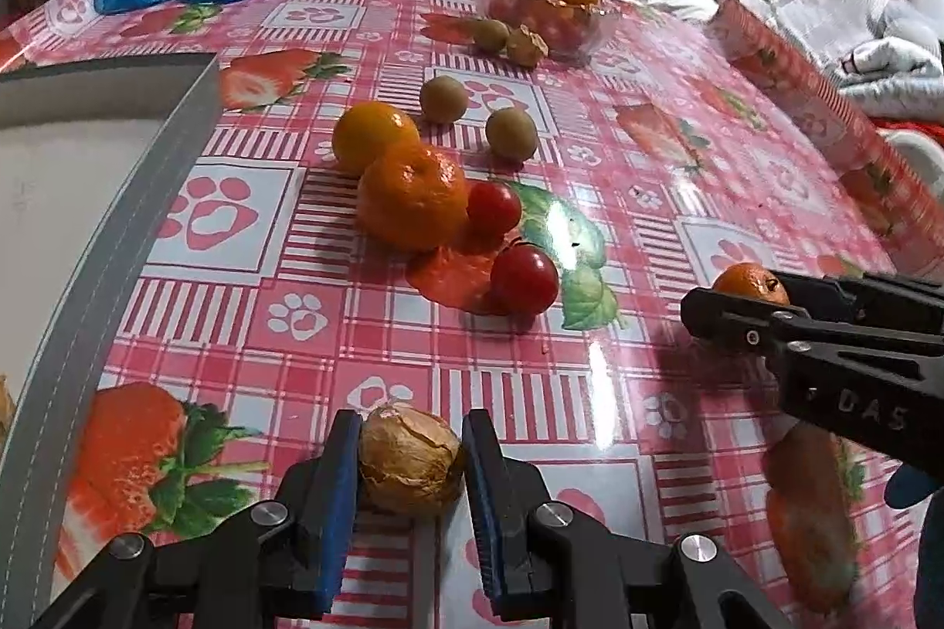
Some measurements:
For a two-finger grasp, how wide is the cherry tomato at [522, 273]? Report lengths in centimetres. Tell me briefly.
2.5cm or so.
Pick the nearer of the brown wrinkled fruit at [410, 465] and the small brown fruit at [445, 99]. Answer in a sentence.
The closer one is the brown wrinkled fruit.
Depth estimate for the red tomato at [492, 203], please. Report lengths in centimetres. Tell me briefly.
Looks like 17.6cm.
